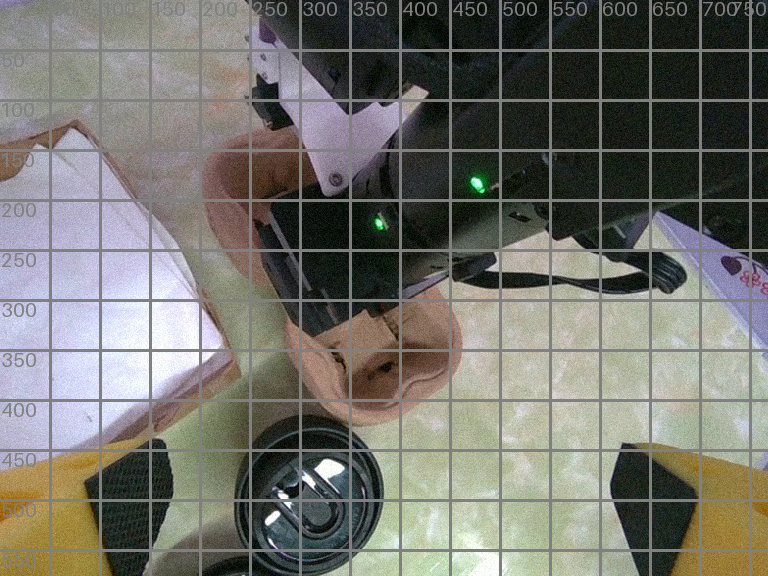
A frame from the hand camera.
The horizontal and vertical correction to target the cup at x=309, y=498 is 1.8 inches to the left and 6.4 inches down.
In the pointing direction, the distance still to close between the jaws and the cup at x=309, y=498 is 4.1 inches.
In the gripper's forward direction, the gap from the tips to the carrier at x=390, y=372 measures 7.4 inches.
